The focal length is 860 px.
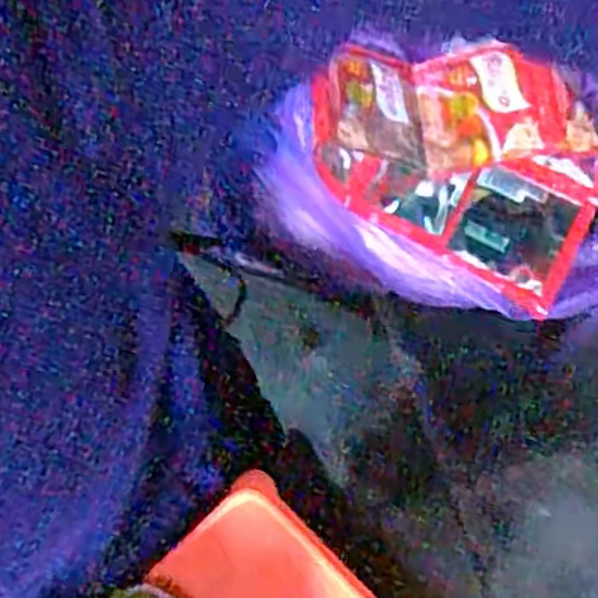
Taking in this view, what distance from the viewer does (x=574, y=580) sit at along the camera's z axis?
61.9cm

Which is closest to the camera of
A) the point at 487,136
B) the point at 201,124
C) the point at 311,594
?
the point at 311,594

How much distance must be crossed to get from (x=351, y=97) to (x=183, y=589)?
0.303 meters

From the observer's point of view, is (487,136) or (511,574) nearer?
(487,136)

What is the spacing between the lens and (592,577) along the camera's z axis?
0.617m

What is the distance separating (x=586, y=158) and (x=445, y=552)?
30.6 cm

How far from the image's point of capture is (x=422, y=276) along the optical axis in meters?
0.580

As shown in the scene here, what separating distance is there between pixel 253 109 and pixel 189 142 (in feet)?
0.185

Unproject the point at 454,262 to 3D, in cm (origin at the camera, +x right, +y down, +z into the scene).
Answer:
(9.7, -2.3, 53.7)

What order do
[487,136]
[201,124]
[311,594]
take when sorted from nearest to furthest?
[311,594] < [487,136] < [201,124]

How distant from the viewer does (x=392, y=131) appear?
533 millimetres

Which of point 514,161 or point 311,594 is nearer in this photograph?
point 311,594

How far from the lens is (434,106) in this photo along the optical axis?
0.546m

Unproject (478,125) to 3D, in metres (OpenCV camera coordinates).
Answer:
(0.110, -0.106, 0.529)

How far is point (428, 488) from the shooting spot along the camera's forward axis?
65.4 centimetres

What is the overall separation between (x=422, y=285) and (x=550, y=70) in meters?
0.161

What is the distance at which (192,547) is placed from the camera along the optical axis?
1.542 ft

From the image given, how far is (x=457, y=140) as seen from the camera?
0.533m

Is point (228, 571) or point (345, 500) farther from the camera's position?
point (345, 500)

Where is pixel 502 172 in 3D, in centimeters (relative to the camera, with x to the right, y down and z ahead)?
(12.5, -7.8, 53.1)

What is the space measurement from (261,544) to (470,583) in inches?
9.47

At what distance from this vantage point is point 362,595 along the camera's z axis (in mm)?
446

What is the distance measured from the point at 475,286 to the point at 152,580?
10.39 inches
